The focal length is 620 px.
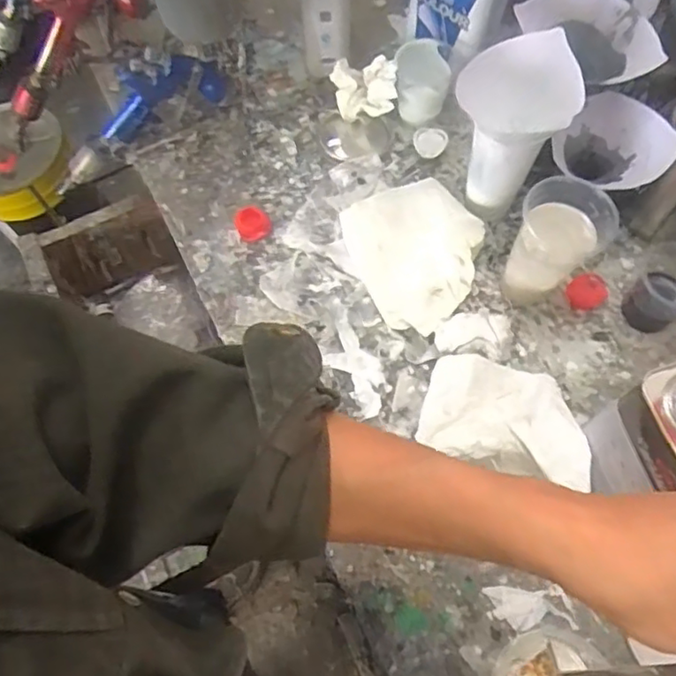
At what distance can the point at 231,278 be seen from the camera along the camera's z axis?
2.378 feet

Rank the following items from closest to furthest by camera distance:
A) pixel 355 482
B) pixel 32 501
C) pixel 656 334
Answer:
pixel 32 501 < pixel 355 482 < pixel 656 334

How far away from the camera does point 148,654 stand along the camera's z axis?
0.274 meters

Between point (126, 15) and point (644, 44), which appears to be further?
point (126, 15)

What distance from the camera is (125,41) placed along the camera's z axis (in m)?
0.874

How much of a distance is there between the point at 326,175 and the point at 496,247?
0.742 ft

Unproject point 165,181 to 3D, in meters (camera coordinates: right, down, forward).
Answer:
(-0.221, -0.200, 0.798)

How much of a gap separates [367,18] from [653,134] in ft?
1.640

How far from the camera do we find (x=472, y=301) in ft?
2.321

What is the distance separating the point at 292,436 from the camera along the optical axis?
272mm

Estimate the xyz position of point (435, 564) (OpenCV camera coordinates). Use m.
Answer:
(0.094, 0.219, 0.590)

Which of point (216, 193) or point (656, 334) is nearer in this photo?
point (656, 334)

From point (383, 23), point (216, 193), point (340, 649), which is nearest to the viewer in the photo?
point (216, 193)

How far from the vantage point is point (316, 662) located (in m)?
1.296

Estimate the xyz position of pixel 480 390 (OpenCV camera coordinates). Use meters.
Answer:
(0.140, 0.052, 0.611)

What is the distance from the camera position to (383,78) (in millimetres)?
768

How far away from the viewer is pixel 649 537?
0.249 metres

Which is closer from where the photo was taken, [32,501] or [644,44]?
[32,501]

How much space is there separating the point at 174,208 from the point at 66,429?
54.5cm

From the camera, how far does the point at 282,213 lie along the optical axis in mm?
756

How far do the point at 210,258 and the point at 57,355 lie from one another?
0.456 m

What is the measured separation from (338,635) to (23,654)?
1.212m

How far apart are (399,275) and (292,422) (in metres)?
0.449
